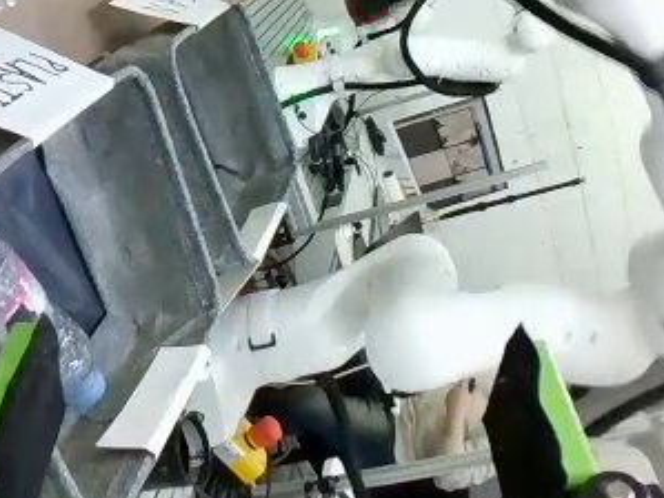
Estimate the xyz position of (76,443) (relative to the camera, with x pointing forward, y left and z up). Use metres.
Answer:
(0.523, 0.170, -0.136)

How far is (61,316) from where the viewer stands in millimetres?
570

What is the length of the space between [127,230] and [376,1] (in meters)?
0.341

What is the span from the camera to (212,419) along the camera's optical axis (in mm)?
986

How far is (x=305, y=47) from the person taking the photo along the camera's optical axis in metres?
2.201

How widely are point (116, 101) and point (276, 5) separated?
1.773 m

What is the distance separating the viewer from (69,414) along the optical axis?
0.541 metres

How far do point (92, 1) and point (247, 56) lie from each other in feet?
0.734

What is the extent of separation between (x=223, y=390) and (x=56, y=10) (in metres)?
0.505

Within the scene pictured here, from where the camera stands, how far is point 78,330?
58.7cm

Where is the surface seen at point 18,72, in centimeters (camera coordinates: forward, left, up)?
(47.6, 19.8, 11.1)

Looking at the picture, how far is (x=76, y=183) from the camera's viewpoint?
609 millimetres

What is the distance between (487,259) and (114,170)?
343.8cm

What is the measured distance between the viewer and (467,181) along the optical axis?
3.164 meters

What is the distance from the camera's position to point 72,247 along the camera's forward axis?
24.27 inches

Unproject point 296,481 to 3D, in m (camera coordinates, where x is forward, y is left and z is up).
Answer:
(1.327, 0.052, -0.392)

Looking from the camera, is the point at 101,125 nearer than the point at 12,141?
No

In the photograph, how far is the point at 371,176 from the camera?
2685mm

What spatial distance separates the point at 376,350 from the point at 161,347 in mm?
332
